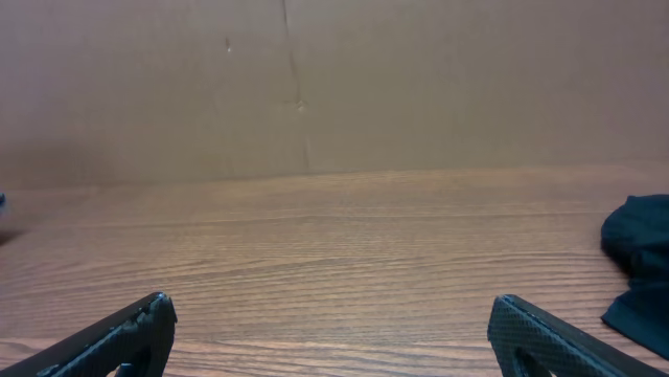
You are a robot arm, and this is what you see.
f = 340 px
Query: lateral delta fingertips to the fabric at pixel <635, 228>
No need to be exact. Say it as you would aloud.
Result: thirty-two centimetres right
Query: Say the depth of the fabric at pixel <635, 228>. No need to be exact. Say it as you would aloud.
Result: thirty-six centimetres
